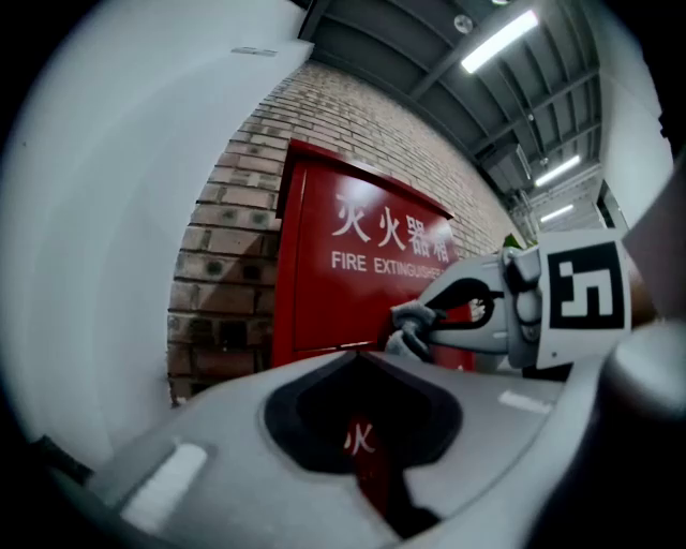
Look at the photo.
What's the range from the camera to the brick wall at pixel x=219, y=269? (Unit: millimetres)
271 mm
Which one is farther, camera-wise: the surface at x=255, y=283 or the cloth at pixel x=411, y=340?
the surface at x=255, y=283
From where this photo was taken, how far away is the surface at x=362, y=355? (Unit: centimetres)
10.1 cm
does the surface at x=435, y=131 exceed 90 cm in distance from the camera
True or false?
true
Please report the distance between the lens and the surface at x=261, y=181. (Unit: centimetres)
35.6 cm
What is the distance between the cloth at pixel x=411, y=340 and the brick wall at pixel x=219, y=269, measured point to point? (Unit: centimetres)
34.8 cm
